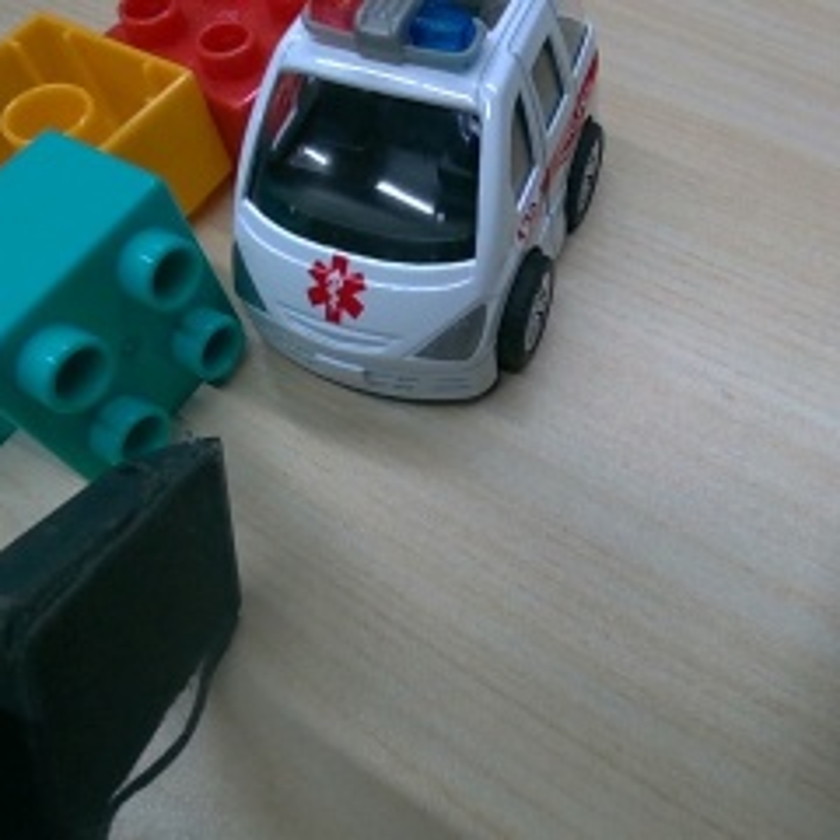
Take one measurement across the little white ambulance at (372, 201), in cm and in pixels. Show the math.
True span ≈ 5.4 cm
Opposite edges: (236, 201), (589, 201)
Span in pixels = 589 - 236 = 353 px
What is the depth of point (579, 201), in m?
0.121
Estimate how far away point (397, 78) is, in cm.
8.8
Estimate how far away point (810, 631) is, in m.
0.096
